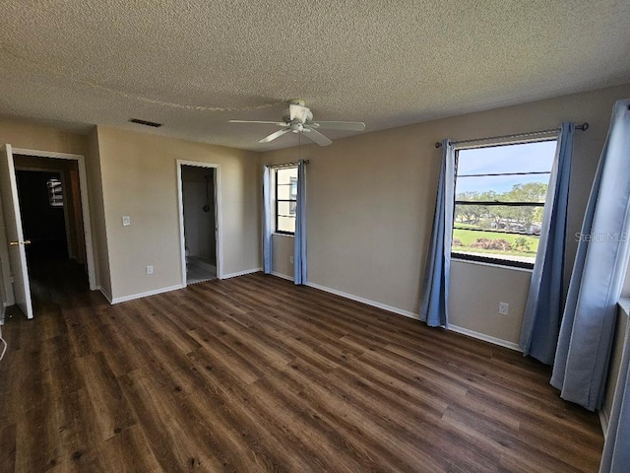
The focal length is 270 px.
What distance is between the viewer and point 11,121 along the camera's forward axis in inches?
128

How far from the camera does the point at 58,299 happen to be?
3.88m

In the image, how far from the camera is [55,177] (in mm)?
8180

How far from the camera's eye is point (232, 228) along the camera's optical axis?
5078 mm

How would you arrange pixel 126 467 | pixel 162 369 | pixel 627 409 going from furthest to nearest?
pixel 162 369
pixel 126 467
pixel 627 409

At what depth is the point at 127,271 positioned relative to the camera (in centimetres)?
386

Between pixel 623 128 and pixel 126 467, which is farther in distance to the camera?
pixel 623 128

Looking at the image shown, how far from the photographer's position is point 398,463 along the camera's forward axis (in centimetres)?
154

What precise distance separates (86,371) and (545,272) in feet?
13.6

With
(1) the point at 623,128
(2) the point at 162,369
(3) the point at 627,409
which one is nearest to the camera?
(3) the point at 627,409

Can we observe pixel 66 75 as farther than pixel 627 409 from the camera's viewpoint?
Yes

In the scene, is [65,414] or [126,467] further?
[65,414]

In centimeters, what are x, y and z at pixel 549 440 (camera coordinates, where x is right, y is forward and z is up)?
(149, 170, -130)

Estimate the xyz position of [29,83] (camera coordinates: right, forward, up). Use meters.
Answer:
(-2.32, 2.17, 1.24)

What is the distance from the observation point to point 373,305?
150 inches

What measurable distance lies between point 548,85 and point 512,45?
2.76ft

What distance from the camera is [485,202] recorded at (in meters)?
2.88

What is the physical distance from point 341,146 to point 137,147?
2916 millimetres

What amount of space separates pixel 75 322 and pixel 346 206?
3730mm

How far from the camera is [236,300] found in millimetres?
4008

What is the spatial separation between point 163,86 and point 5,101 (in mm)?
1732

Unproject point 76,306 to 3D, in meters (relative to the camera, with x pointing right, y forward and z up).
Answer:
(-3.24, 3.63, -0.96)

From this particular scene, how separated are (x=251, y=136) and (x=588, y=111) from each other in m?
3.66
